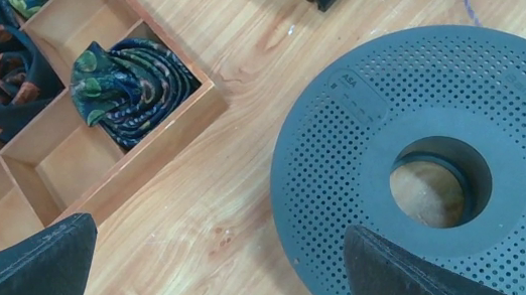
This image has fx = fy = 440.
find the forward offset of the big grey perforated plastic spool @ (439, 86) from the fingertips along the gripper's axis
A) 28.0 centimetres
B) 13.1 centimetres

B

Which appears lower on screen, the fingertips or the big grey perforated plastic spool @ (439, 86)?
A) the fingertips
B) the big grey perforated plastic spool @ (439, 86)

A

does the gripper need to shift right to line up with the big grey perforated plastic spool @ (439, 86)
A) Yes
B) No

A

